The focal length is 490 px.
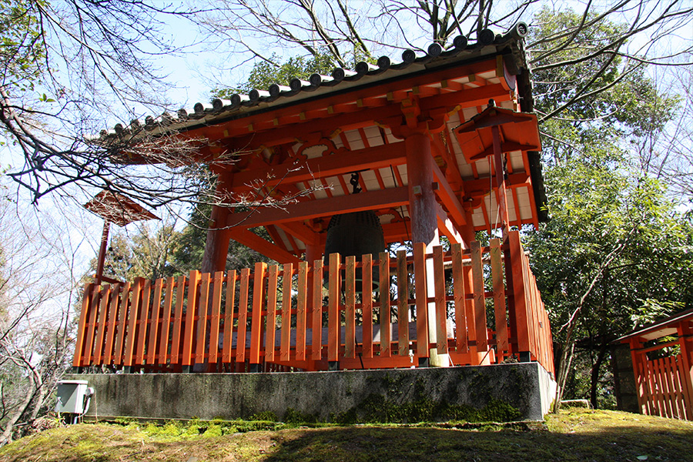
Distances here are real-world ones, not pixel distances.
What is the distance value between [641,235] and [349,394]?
898 centimetres

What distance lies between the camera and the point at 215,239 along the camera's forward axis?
657cm

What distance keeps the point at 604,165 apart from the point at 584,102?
15.2 ft

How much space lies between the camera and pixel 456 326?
13.8ft

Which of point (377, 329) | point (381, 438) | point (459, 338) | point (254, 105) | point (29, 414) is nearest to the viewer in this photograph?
point (381, 438)

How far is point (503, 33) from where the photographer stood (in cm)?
500

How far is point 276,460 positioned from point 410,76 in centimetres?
403

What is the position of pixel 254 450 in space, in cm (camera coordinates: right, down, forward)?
(-67, 160, 357)

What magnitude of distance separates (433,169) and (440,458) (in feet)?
11.8

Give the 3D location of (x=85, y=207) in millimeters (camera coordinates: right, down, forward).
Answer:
(-2632, -236, 4941)

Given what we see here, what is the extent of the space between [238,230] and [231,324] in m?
2.09

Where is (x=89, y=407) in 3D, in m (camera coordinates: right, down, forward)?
(-2.78, 1.91, 5.31)

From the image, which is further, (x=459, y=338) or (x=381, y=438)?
(x=459, y=338)

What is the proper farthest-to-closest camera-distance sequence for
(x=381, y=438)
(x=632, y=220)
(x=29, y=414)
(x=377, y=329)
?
(x=29, y=414), (x=632, y=220), (x=377, y=329), (x=381, y=438)

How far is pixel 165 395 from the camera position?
195 inches

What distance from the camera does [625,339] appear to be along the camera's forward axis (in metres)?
9.37

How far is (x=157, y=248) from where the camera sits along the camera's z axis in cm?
1772

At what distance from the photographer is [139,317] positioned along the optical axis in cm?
570

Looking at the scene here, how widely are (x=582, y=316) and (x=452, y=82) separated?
800cm

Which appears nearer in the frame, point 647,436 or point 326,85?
point 647,436

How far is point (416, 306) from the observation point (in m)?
4.44

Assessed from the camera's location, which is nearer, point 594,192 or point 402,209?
point 402,209

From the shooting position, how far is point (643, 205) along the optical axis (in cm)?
1082
